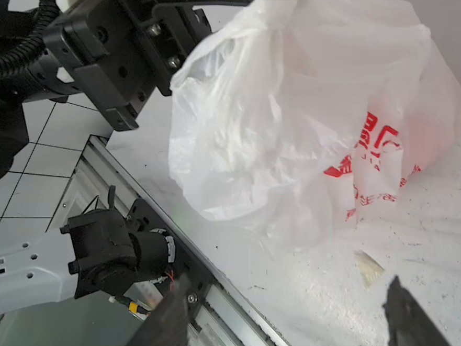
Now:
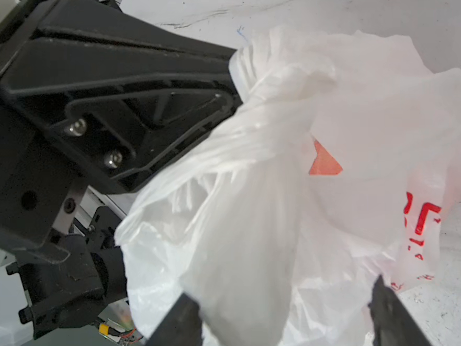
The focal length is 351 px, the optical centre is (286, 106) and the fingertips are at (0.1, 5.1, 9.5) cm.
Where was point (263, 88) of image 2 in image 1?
out of view
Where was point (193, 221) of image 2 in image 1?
[218, 74]
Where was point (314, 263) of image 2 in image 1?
[290, 134]
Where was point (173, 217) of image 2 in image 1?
[206, 78]
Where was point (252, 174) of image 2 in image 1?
[254, 39]
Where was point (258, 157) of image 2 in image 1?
[259, 28]
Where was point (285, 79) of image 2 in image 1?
out of view
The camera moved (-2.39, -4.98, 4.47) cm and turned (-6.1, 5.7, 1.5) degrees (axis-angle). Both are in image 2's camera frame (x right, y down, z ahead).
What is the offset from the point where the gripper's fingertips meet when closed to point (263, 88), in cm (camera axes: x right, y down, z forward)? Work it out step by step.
Match in image 1: out of view, so can't triangulate
Estimated depth ≈ 10.9 cm
Right of the camera = (x - centre x) × depth / focal length = (263 - 286) × 10.9 / 351 = -0.7 cm
Down from the camera = (y - centre y) × depth / focal length = (88 - 106) × 10.9 / 351 = -0.6 cm
Offset = (right, down, depth) - fingertips = (-0.7, -0.6, 10.9) - (0.1, 5.1, 9.5) = (-0.8, -5.7, 1.4) cm
Would the fingertips close on that exact spot? no
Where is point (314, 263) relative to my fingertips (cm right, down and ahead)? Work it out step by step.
Match in image 1: (290, 134)
Lens distortion: small
With the camera's turn undone = (290, 134) rotated by (6.1, -5.7, -1.5) degrees = (255, 97)
Shift in y = 97 - 263 = -166 px
Pixels from centre = 97 - 106 = -9 px
Depth = (focal length × move down - pixels from centre × move ahead) / shift = (351 × (-4.98) - (-9) × 4.47) / (-166) = (-1747.98 - (-40.23)) / (-166) = -1707.75 / (-166) = 10.3 cm
Right of the camera ≈ 0.8 cm
Down from the camera ≈ 4.3 cm
Offset = (right, down, depth) - fingertips = (0.8, 4.3, 10.3) - (0.1, 5.1, 9.5) = (0.7, -0.8, 0.8) cm
Would the fingertips close on that exact spot? maybe
